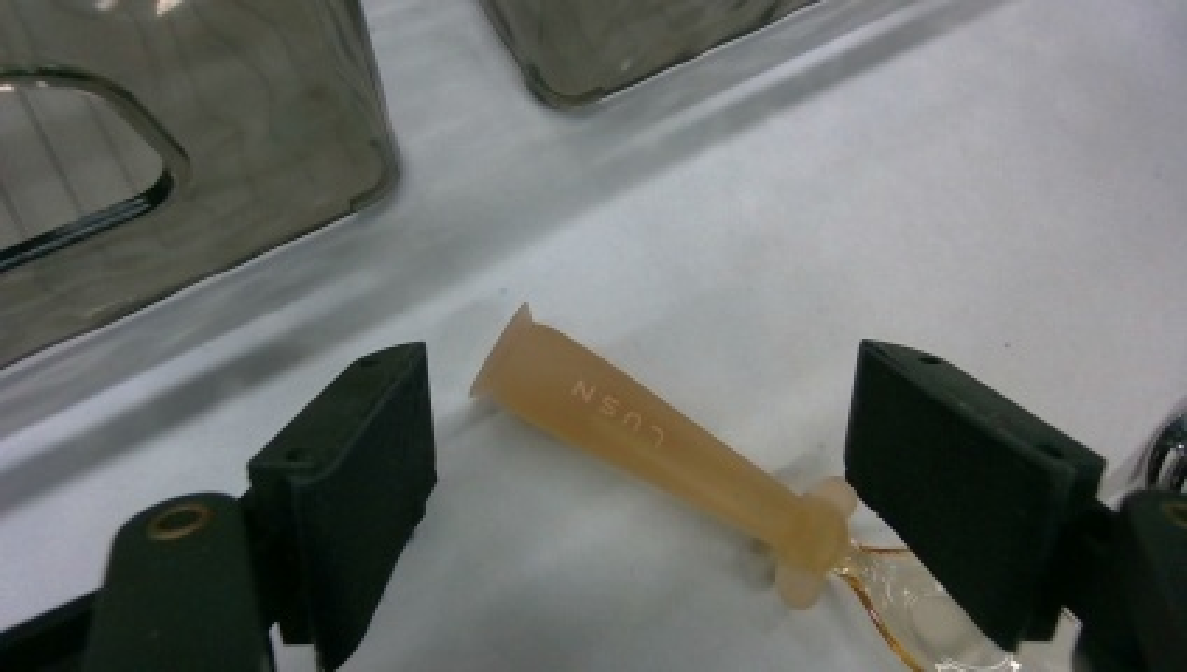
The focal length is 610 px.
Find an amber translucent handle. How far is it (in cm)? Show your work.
Location: (550, 382)
Edge pixels: (502, 333), (837, 556)
Size in the image = √((837 - 502)² + (556 - 333)²) = 402 px
Actual size ≈ 7.8 cm
Depth = focal length × actual size / size in the image = 610 × 7.8 / 402 = 11.8 cm
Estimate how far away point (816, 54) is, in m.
0.16
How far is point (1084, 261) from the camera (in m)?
0.16
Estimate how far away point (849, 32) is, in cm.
16.3
